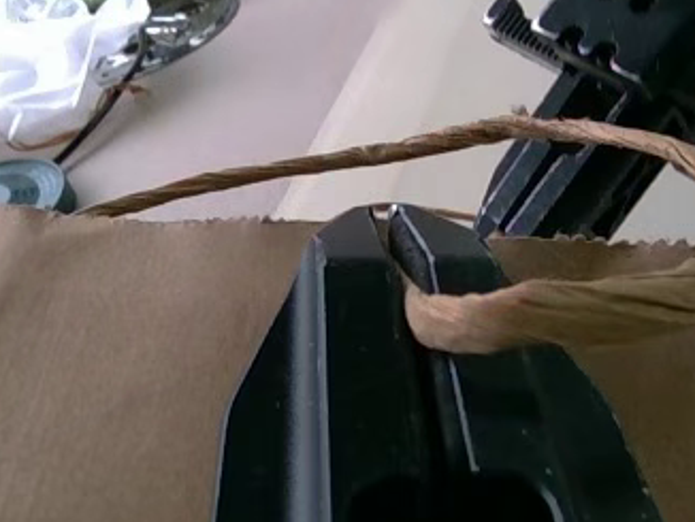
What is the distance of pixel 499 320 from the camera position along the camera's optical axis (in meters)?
0.066

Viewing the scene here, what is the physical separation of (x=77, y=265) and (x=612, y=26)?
0.130 meters

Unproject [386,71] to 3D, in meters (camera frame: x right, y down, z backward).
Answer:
(0.023, -0.110, -0.482)

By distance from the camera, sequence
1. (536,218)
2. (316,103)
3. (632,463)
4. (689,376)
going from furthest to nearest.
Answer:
(316,103), (536,218), (689,376), (632,463)

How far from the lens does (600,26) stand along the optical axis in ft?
0.624

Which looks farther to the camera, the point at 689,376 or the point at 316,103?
the point at 316,103

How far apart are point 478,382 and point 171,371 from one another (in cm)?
5.9

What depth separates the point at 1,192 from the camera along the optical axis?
47.1 centimetres

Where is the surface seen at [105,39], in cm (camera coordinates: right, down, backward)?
(-16.0, -14.7, -54.4)

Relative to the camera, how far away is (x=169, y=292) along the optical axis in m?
0.119

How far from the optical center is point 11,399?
0.378 feet

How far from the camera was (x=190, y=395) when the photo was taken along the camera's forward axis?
11.0 centimetres

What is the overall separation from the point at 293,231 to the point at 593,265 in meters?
0.040

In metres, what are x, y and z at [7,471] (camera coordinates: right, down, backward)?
(-0.045, 0.028, -0.111)

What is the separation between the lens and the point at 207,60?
56.2cm

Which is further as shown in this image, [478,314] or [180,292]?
[180,292]

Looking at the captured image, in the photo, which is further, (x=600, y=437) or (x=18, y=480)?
(x=18, y=480)

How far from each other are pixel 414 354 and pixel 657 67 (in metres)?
0.141

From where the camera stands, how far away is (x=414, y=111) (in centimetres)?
43.7

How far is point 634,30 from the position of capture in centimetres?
18.5

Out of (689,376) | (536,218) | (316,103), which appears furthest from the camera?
(316,103)

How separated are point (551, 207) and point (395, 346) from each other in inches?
5.43
